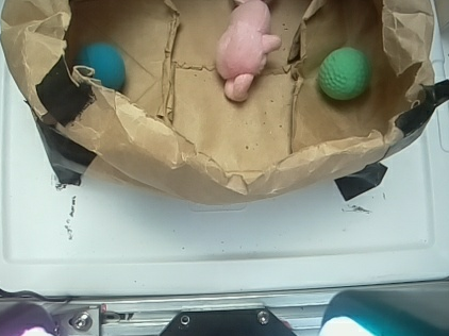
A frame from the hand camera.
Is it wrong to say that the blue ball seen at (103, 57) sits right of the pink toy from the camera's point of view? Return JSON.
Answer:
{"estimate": "yes"}
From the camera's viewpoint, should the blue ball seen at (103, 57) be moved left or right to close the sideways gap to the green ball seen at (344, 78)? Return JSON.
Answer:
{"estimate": "right"}
